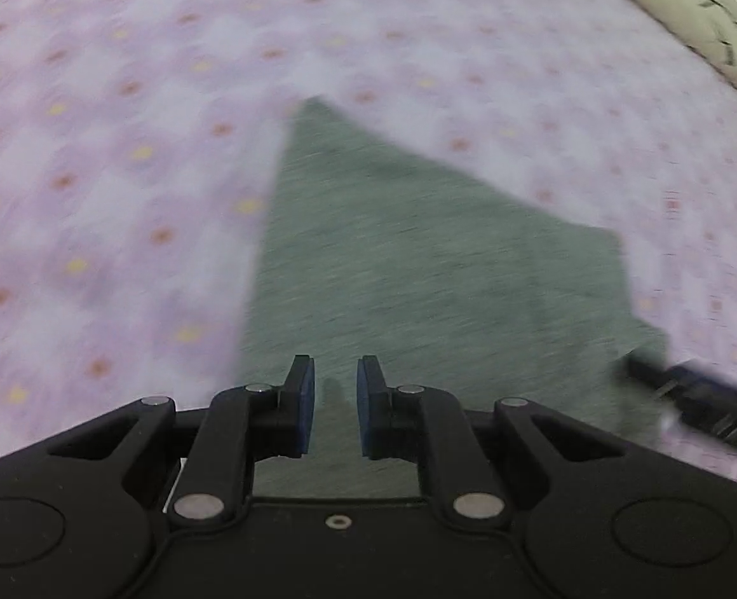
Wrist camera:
In camera coordinates, the spot at (335, 302) has a depth of 25.7 centimeters.
Of the spot at (655, 182) and the spot at (264, 91), the one with the larger depth is the spot at (655, 182).
Comparing the spot at (318, 320) with the spot at (467, 75), the object at greater depth is the spot at (467, 75).
In the real scene, the spot at (473, 113) and the spot at (264, 91) are separated by 16.5 centimeters, point to point.
Seen from the camera, the spot at (701, 35) lies at a depth of 54.4 centimeters.
Measured in 3D, the distance from the spot at (655, 182) to the spot at (467, 75) is 21.4 centimeters.
Between the spot at (335, 302) and the spot at (701, 35), the distance is 75.0 centimeters.
